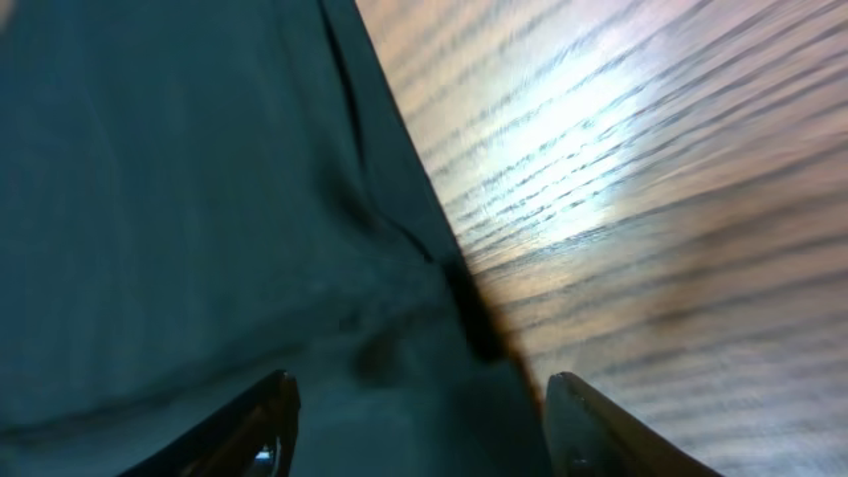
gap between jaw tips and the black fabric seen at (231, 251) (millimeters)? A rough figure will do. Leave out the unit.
115

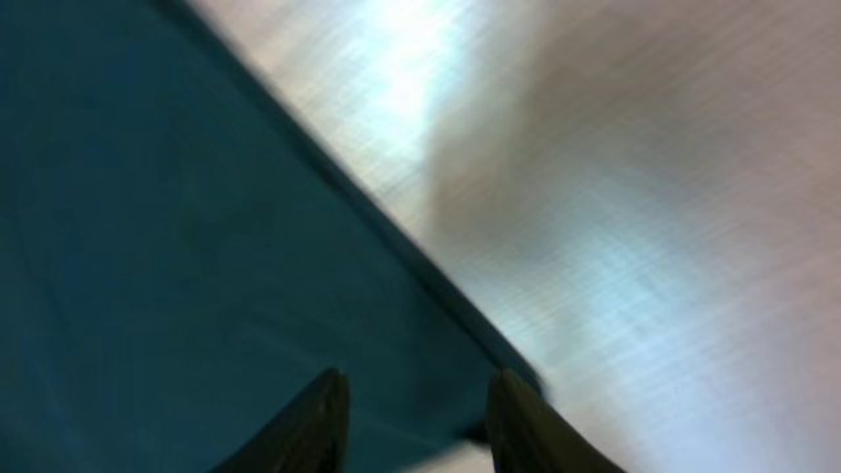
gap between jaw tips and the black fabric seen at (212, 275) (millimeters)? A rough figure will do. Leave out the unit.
128

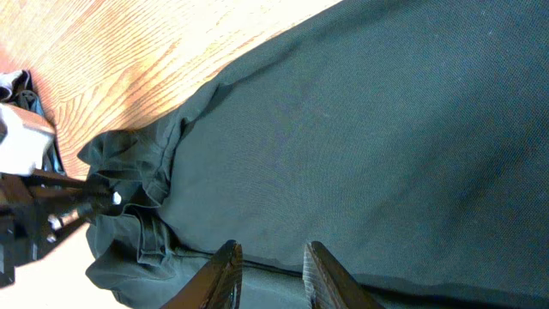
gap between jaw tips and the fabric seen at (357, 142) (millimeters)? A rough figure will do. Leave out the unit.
126

